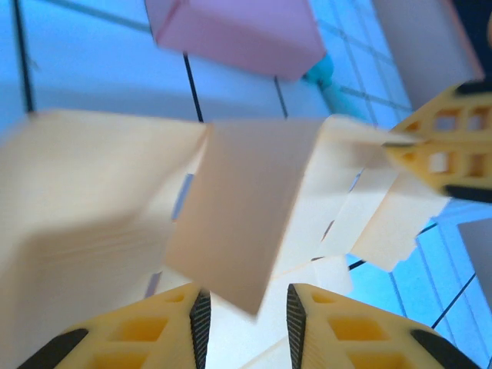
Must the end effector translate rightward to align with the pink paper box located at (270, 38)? yes
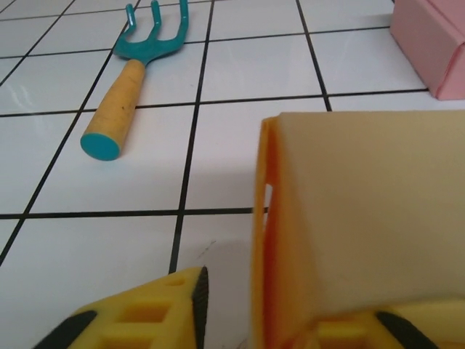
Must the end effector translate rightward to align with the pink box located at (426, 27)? yes
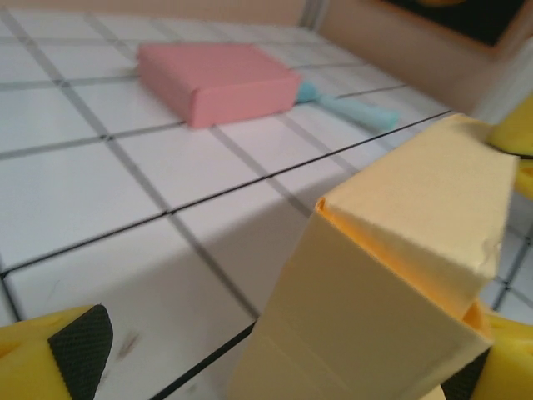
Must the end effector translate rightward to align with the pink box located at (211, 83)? no
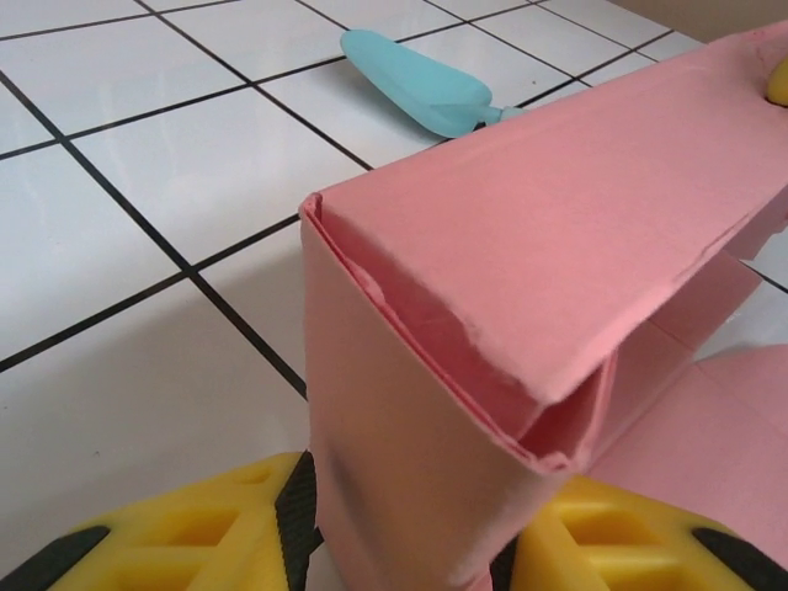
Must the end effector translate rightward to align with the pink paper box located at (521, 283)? yes
